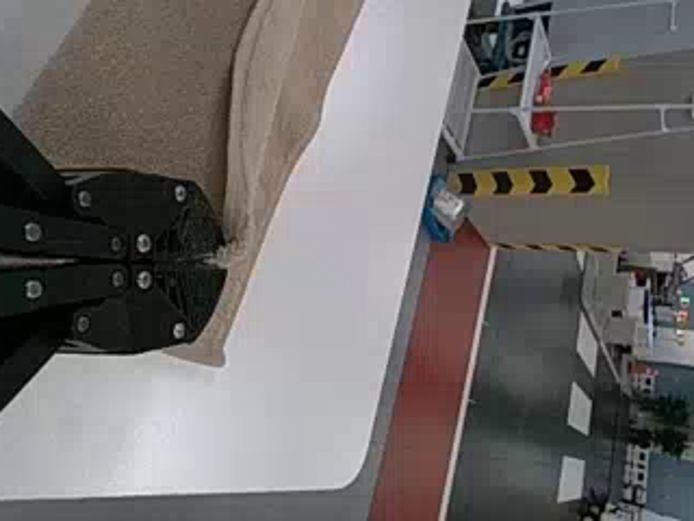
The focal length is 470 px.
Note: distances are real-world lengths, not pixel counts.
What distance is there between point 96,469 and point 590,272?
7.02 meters

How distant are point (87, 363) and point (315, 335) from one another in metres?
0.20

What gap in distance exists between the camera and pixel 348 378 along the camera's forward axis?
0.49 m

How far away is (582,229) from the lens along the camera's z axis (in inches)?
97.87

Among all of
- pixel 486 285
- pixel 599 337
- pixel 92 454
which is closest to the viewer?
pixel 92 454

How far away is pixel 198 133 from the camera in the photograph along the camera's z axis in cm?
34.1

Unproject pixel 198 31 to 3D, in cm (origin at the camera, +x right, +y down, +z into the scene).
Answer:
(-10.4, -16.1, 33.9)

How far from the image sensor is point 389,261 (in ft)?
1.78

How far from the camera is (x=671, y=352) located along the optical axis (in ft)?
39.27

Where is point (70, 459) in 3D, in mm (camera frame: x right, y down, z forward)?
(-160, 116, 286)

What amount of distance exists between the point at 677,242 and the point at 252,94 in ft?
8.76

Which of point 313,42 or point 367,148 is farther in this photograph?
point 367,148

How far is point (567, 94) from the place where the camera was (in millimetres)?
2299

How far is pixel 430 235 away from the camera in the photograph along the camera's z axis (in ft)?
7.81

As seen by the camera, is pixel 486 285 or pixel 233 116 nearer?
pixel 233 116

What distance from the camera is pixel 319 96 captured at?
0.42 meters

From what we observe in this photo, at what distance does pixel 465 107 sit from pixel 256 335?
2356mm

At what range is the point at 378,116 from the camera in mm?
519

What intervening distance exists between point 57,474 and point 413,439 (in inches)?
90.07

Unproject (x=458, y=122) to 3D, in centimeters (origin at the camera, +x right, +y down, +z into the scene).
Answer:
(58.5, -71.8, 241.1)

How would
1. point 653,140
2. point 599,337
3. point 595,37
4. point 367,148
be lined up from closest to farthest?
point 367,148, point 653,140, point 595,37, point 599,337

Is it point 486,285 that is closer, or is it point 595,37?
point 595,37

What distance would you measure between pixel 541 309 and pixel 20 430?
15.084 ft
